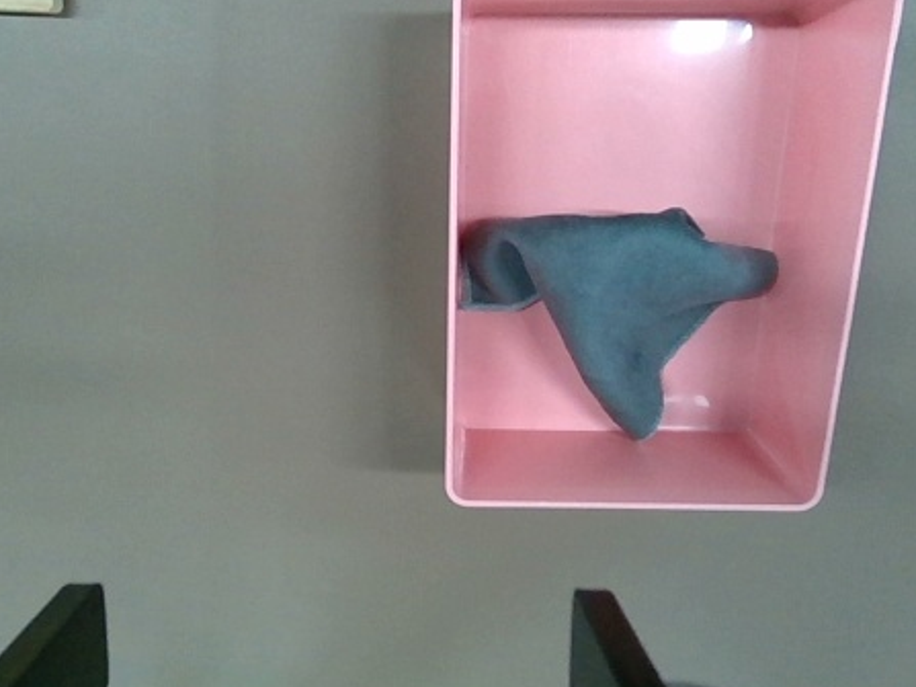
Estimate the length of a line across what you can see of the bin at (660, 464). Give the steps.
Actual size ≈ 26.0 cm
Edges: (450, 237), (864, 243)
Size in the image = √((864 − 450)² + (243 − 237)²) = 414 px
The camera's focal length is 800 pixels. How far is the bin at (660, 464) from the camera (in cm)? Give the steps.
Distance from the camera = focal length × actual size ÷ size in the image = 800 × 26.0 ÷ 414 = 50.2 cm
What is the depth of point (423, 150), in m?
0.555
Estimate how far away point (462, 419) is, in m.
0.605
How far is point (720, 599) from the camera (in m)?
0.641
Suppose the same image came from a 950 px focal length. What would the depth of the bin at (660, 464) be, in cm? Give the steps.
Distance from the camera = focal length × actual size ÷ size in the image = 950 × 26.0 ÷ 414 = 59.7 cm
